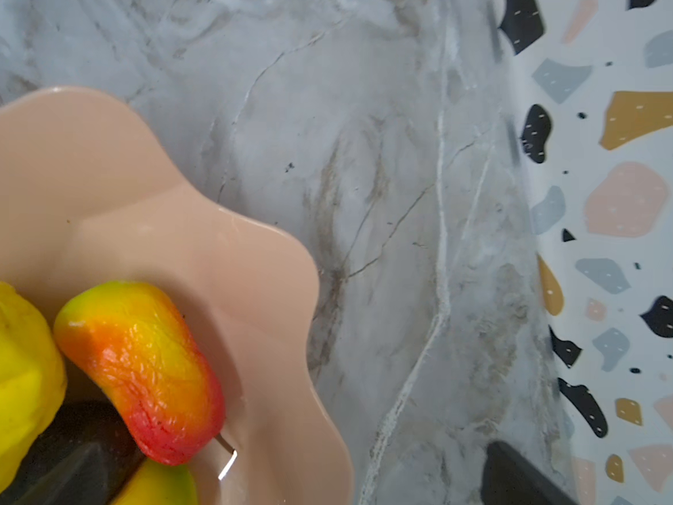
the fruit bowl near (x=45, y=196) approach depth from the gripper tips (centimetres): 8.0
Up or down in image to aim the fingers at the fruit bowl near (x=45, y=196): up
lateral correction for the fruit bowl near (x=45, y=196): left
